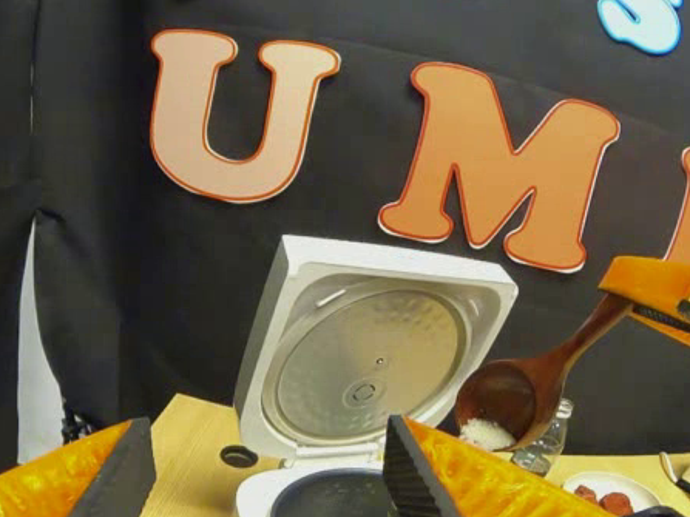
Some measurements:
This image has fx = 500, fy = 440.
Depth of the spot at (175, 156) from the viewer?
Around 80.3 centimeters.
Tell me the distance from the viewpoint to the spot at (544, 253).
Around 78.1 centimeters.
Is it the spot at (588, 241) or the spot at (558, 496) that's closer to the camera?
The spot at (558, 496).
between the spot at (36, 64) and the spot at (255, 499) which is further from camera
The spot at (36, 64).
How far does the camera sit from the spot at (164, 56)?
Around 75.1 centimeters.
